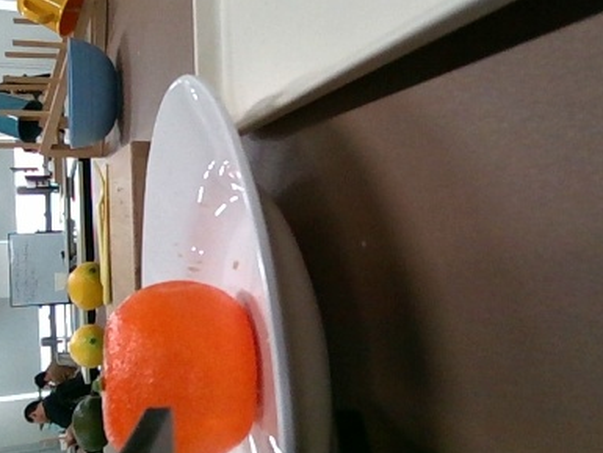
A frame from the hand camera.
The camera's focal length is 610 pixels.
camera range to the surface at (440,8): 11.4 cm.
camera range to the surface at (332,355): 18.8 cm.
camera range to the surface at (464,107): 12.7 cm.
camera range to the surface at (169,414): 15.7 cm.
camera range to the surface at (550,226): 10.7 cm.
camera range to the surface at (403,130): 14.9 cm.
